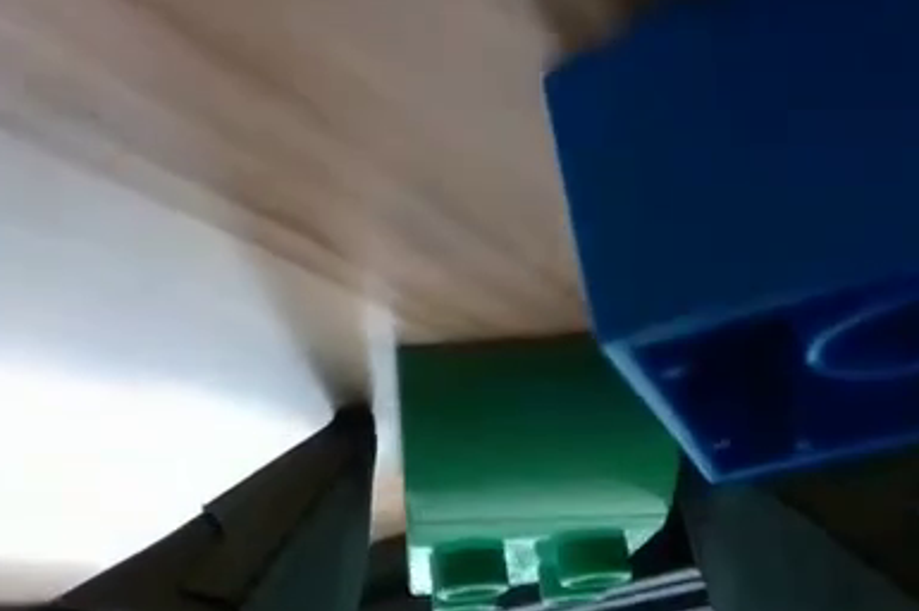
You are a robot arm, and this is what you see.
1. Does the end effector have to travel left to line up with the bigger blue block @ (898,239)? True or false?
false
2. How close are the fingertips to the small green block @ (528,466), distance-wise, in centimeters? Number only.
2.3
